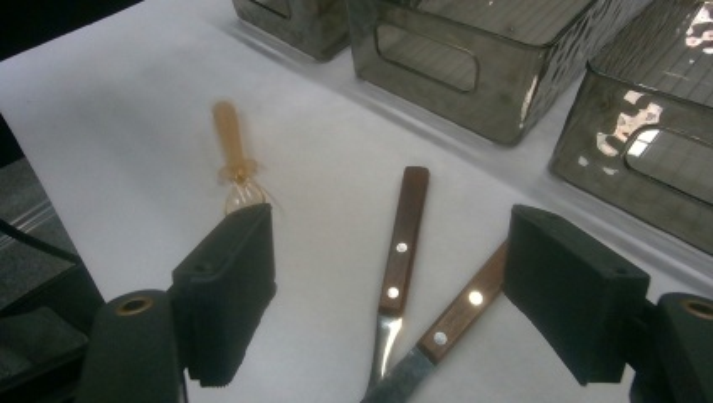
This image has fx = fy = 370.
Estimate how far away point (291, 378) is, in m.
0.179
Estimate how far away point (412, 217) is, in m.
0.215
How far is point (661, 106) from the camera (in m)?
0.160
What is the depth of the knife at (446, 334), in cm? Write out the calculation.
True size ≈ 1.3 cm
Endpoints: (434, 323), (455, 342)
Size in pixels = sqrt((455 - 434)^2 + (342 - 323)^2) = 28 px
Distance = focal length * true size / size in pixels = 370 * 1.3 / 28 = 17.2 cm
